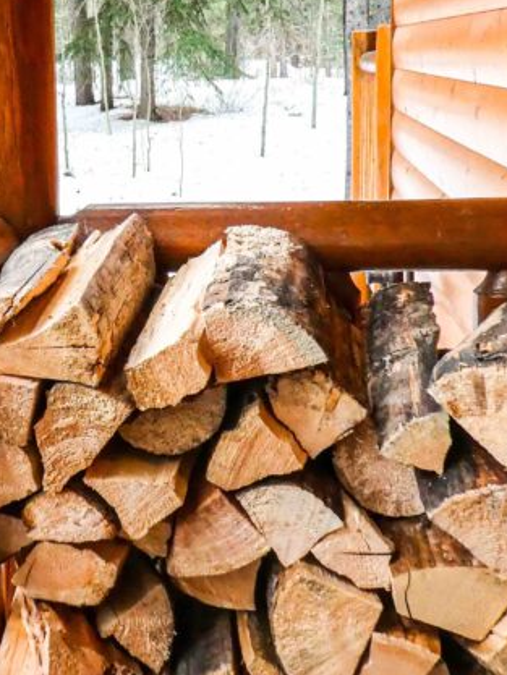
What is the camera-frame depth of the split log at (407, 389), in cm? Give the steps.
Edges: (396, 282), (418, 471)
Physical size across the view ≈ 20.9 cm
Size in the image = √((418 - 396)² + (471 - 282)²) = 190 px
Focal length ≈ 1150 px
Depth = focal length · physical size / size in the image = 1150 · 20.9 / 190 = 126.5 cm
